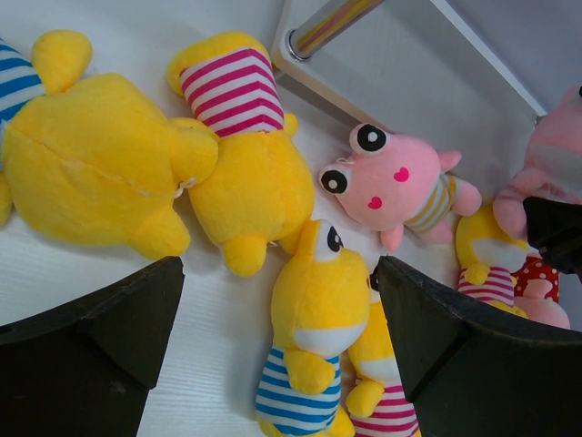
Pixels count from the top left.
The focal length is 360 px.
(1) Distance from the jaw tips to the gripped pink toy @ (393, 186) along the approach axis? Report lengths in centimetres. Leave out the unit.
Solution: 16.9
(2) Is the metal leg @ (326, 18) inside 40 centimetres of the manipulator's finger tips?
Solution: Yes
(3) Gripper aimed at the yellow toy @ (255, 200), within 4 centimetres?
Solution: No
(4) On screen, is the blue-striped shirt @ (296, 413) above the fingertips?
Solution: No
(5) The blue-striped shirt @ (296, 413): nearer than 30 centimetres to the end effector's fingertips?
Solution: Yes
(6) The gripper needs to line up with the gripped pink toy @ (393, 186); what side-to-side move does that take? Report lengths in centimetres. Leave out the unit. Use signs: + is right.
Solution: 10.6
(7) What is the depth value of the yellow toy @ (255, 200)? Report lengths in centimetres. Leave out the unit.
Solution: 26.8
